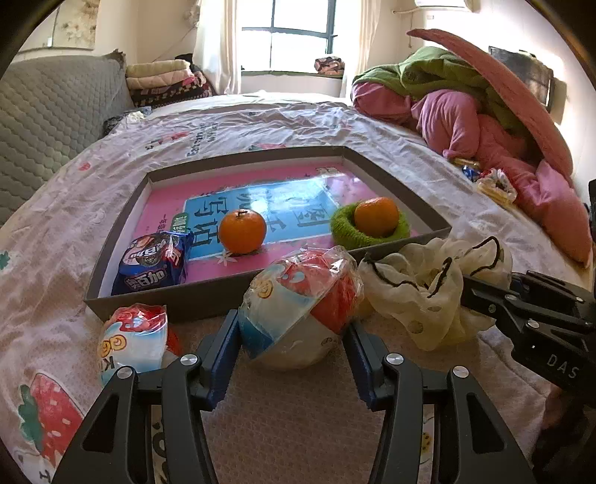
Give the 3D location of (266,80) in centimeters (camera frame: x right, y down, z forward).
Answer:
(-33.1, -207.2, 213.2)

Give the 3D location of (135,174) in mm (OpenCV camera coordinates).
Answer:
(-272, -139, 306)

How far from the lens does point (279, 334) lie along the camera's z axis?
0.287 ft

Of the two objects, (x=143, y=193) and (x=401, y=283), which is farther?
(x=143, y=193)

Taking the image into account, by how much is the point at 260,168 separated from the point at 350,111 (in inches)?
23.15

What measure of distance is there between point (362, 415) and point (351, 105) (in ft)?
3.464

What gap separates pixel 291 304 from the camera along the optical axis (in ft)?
0.294

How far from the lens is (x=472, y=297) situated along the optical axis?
0.102 m

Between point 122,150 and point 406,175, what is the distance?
0.624 meters

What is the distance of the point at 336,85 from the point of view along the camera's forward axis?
2.364 metres

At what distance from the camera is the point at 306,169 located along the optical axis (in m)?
0.315

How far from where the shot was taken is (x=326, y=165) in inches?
12.84

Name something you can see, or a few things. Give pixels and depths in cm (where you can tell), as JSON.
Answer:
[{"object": "shallow grey box", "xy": [179, 305], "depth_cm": 12.9}, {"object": "grey quilted cushion", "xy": [48, 112]}, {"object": "blue biscuit packet", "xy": [153, 268], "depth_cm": 13.7}, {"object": "green knitted ring", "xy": [346, 231]}]

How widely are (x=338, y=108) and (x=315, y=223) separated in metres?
0.725

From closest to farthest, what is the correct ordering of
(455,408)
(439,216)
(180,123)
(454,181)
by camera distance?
(455,408), (439,216), (454,181), (180,123)

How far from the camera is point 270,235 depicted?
205 millimetres

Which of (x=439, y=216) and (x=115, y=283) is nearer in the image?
(x=115, y=283)

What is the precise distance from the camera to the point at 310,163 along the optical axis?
1.071 feet
